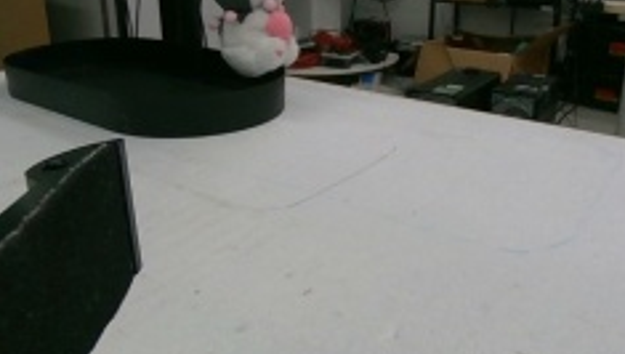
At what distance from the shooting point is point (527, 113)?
5.578 feet

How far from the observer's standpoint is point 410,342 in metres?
0.207

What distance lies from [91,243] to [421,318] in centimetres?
15.9

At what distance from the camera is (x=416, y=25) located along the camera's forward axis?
11.202 ft

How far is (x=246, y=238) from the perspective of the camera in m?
0.281

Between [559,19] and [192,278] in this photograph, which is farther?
[559,19]

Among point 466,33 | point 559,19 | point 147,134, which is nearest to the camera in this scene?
point 147,134

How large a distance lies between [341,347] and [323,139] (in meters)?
0.220

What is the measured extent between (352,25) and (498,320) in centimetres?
329.9

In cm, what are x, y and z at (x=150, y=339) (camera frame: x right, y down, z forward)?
(-5.7, 5.7, 21.4)

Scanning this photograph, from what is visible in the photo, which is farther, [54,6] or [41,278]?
[54,6]

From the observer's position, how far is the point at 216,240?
278 mm

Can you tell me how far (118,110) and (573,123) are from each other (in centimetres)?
230.2

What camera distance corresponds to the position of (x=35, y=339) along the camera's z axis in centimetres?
7.2

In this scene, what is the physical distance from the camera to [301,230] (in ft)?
0.942

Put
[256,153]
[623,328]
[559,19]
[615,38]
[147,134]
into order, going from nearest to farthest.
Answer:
[623,328] → [256,153] → [147,134] → [615,38] → [559,19]

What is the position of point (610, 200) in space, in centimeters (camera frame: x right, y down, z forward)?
(16.3, 1.3, 30.8)

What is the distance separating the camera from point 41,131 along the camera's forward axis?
435 millimetres

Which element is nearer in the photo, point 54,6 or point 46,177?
point 46,177

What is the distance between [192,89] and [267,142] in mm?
167

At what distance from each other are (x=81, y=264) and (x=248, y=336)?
13.9 cm

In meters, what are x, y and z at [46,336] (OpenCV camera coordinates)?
(-0.033, 0.020, 0.075)

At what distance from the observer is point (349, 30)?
3324 millimetres
